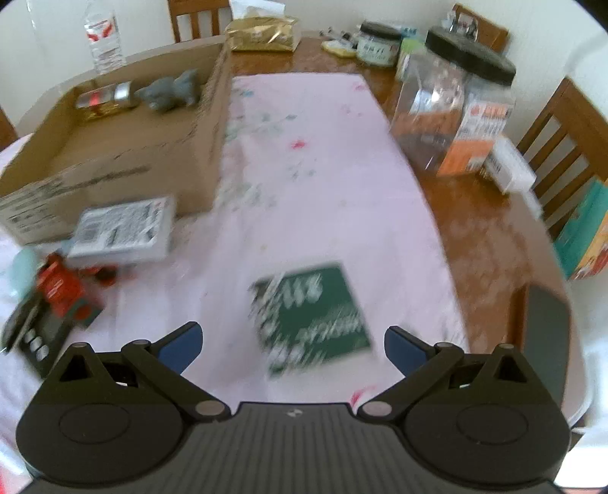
what depth is the point at <165, 360> at
Report lengths in cm.
=> approx. 9.3 cm
Tell me if the gold tissue pack at <262, 34> is beyond 20 cm from the camera.
=> yes
Estimate how far from the lens the green-and-white packet at <315, 319> is. Report lengths in cm.
=> approx. 14.5 cm
Report the point-to-point distance between the point at <165, 360> and the green-and-white packet at <315, 319>. Report lengths in cm.
=> approx. 7.9 cm
Estimate how far from the lens the point at <151, 383> is. Report lengths in cm.
=> approx. 6.3 cm
The point at <357, 192> or the point at <116, 273>: which one is farther away from the camera?
=> the point at <357, 192>
So which is further, the point at <485, 85> or the point at <524, 294>?
=> the point at <524, 294>
Next, the distance between the point at <485, 85> and the black lid at <471, 56>. Report lengths in cm.
=> approx. 2.9 cm
